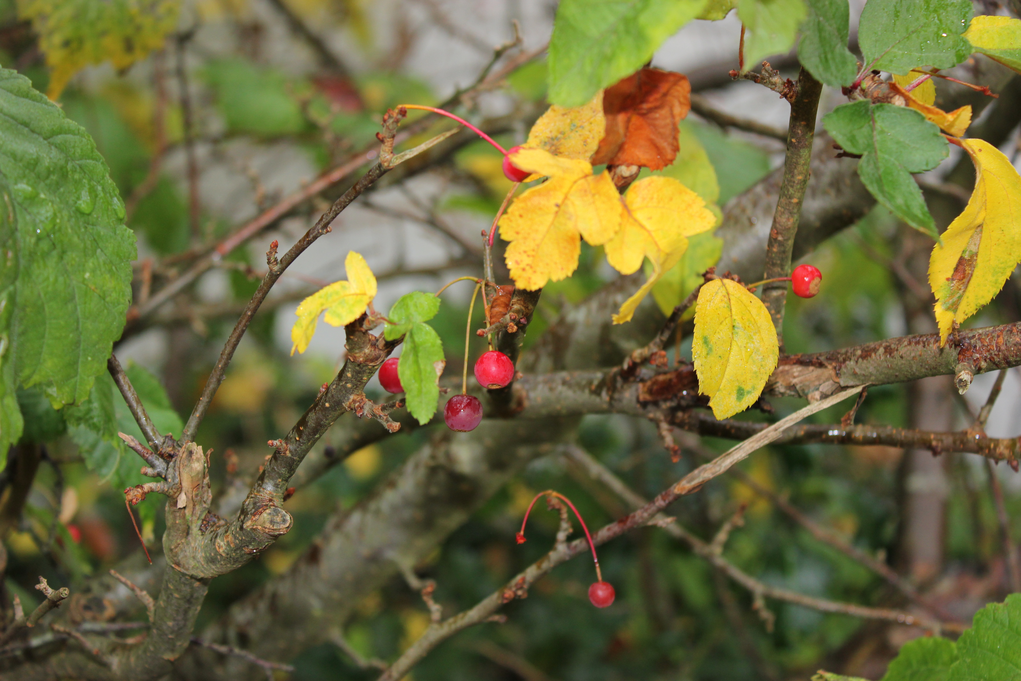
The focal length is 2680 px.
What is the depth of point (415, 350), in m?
0.57
